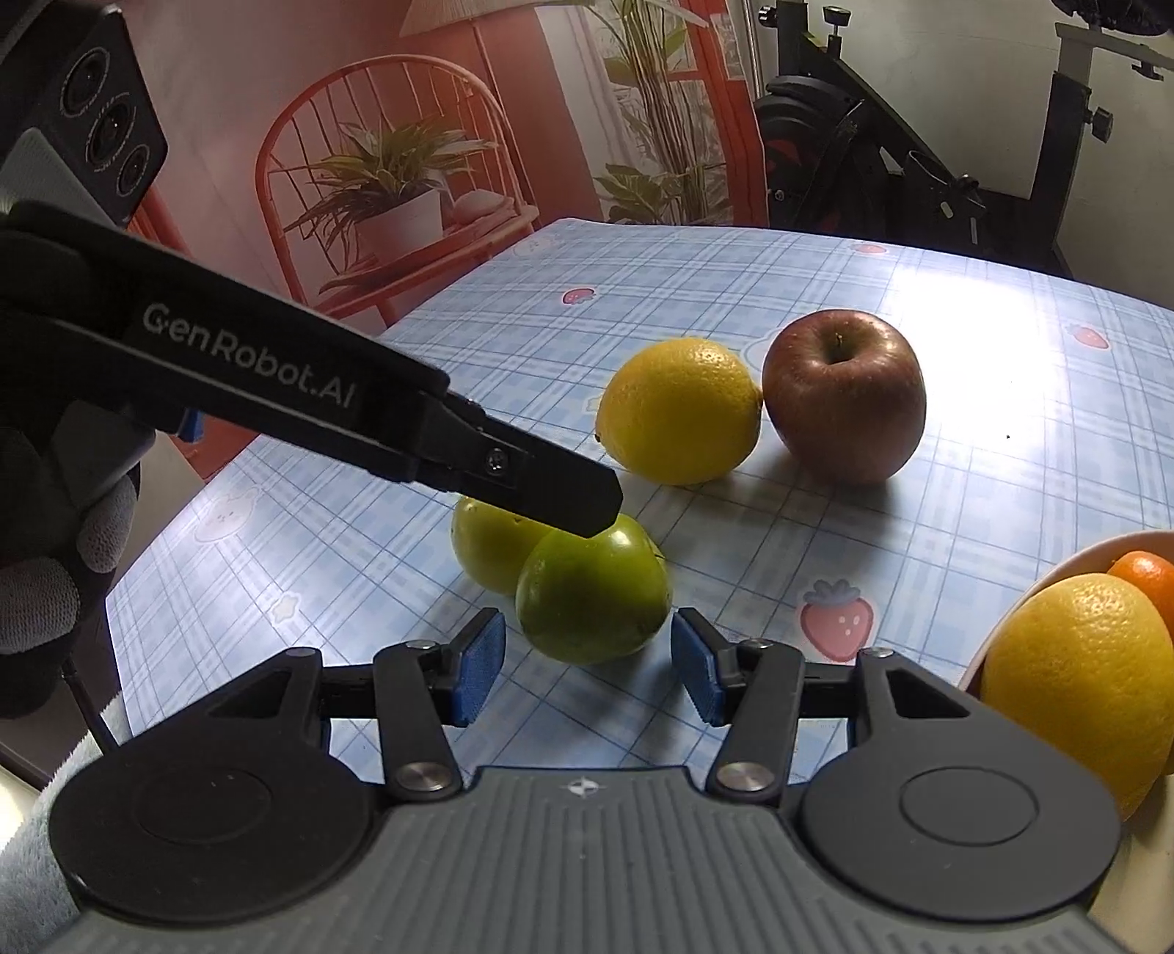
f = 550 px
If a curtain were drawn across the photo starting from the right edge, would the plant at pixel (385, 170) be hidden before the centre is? No
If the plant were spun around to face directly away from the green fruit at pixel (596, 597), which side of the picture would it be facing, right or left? Left
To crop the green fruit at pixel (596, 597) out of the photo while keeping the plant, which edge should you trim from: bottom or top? Bottom
